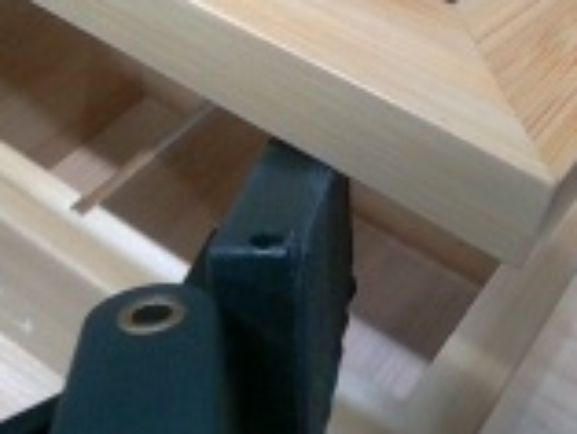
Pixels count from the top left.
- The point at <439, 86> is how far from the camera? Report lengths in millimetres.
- About 82 millimetres.
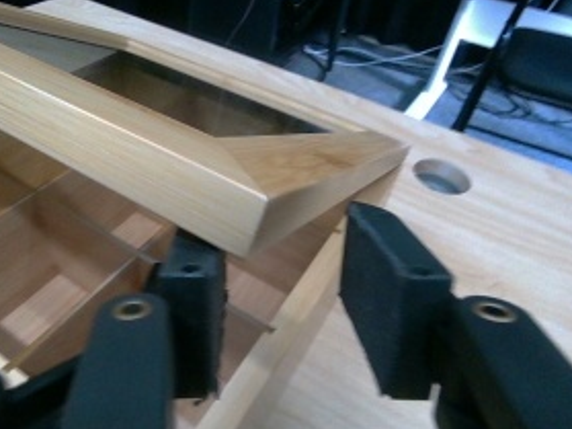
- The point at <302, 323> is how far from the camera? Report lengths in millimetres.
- About 185 millimetres.
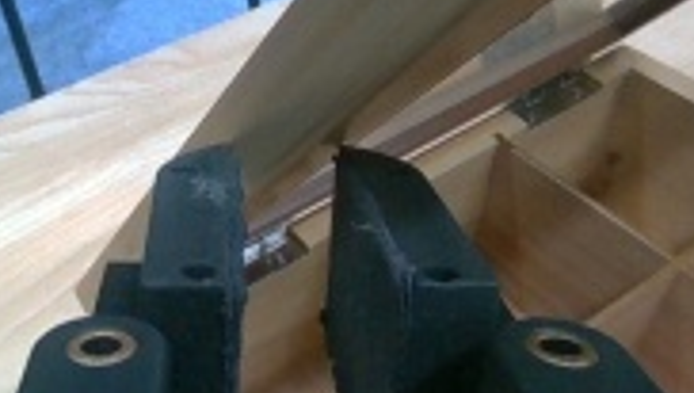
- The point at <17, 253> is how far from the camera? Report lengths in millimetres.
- About 337 millimetres.
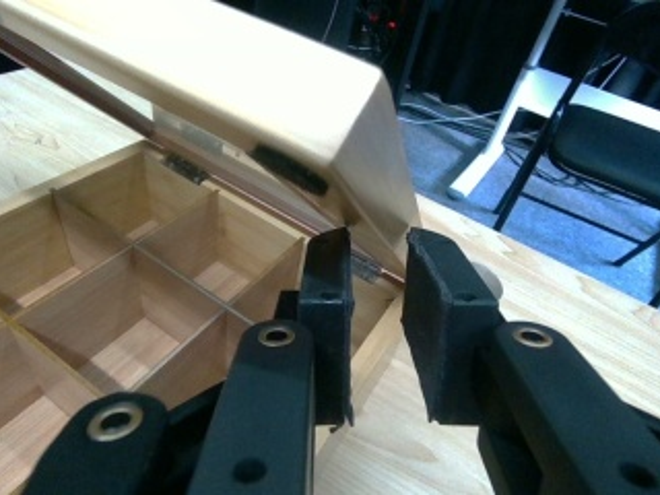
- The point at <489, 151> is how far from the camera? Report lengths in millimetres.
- About 1734 millimetres.
